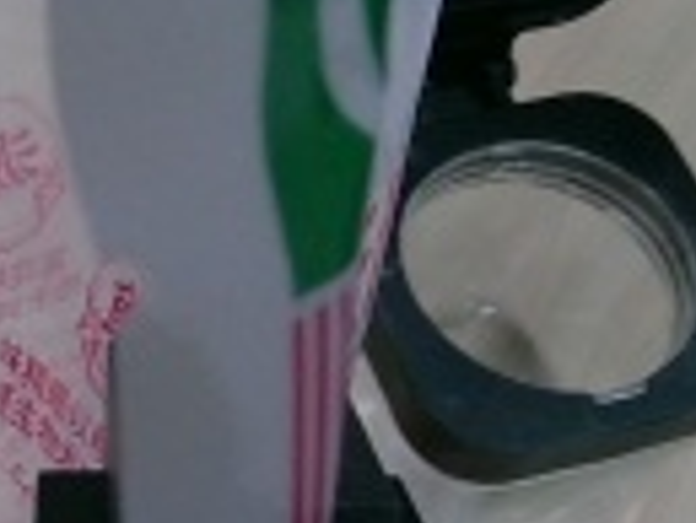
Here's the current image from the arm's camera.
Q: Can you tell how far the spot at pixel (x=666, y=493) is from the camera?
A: 0.307 metres
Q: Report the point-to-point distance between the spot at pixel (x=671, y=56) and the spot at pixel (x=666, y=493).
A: 0.149 metres
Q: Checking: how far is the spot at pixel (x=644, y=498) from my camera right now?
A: 0.304 metres
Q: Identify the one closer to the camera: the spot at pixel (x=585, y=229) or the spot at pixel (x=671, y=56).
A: the spot at pixel (x=585, y=229)
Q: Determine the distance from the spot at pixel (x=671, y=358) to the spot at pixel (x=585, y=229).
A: 0.046 metres
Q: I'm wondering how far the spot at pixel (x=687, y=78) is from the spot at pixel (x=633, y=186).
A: 0.152 metres
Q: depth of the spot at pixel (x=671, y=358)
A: 0.229 metres
